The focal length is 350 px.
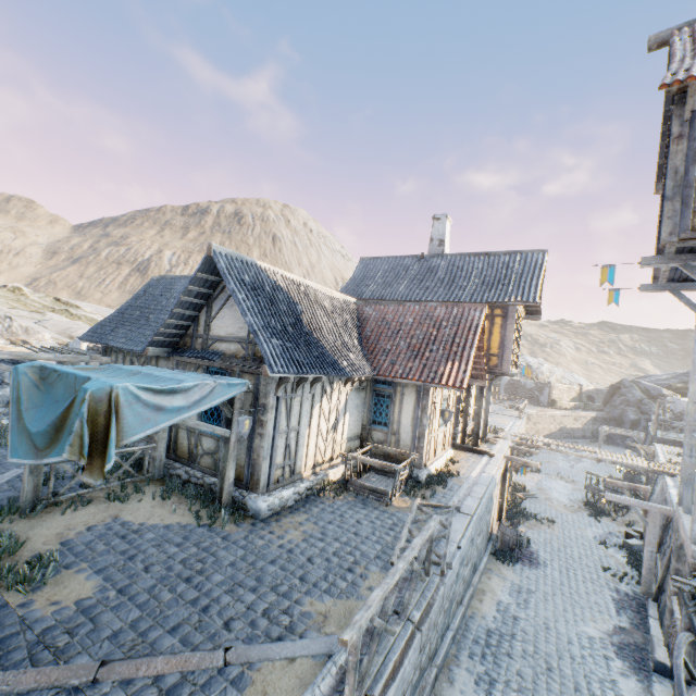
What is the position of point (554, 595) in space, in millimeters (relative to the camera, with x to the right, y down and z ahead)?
(6769, 8126, 11430)

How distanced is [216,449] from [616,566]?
1622 centimetres

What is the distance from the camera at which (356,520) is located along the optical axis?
336 inches

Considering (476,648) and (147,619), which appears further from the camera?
(476,648)

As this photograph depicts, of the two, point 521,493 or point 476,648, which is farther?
point 521,493

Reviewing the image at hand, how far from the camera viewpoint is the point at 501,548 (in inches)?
555

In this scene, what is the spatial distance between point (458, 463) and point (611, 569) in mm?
7087

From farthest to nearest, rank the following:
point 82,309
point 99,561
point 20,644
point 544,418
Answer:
point 544,418
point 82,309
point 99,561
point 20,644

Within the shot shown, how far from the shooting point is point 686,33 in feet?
27.2

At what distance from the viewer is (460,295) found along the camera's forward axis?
54.6 feet

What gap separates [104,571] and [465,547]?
733 cm

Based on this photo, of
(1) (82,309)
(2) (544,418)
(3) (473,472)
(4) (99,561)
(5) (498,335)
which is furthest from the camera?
(2) (544,418)

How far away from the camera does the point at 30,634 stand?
4504 millimetres

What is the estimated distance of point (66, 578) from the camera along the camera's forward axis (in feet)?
18.2

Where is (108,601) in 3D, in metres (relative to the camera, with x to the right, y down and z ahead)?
(-3.56, 3.77, 5.16)

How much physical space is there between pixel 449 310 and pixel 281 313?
268 inches

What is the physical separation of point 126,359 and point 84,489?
519 centimetres

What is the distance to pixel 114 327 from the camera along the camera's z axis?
1295cm

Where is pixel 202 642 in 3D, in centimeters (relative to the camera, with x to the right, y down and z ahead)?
(-194, 394, 466)

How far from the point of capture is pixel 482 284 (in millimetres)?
16844

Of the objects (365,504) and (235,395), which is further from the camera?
(365,504)

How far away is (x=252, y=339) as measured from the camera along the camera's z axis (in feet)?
30.0

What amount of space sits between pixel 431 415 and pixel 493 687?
6766 mm
